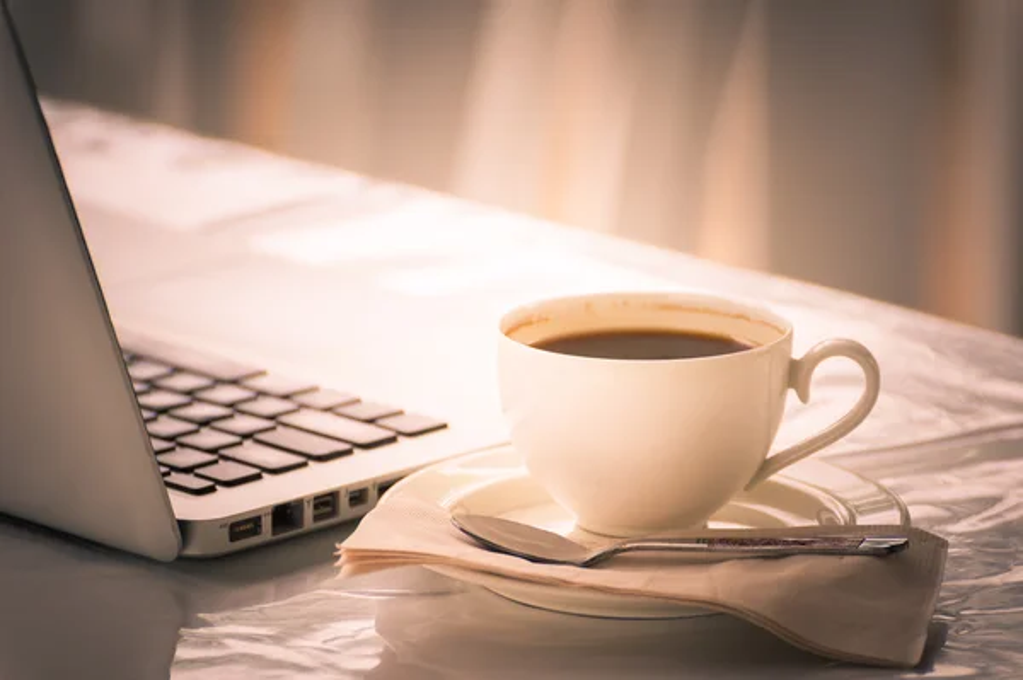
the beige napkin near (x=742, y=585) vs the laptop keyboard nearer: beige napkin
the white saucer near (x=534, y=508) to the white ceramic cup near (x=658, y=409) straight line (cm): 8.5
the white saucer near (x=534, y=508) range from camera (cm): 78.1
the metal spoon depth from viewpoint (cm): 69.3
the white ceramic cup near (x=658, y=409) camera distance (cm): 71.1
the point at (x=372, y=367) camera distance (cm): 97.6
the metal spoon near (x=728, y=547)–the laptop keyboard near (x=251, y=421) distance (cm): 19.5
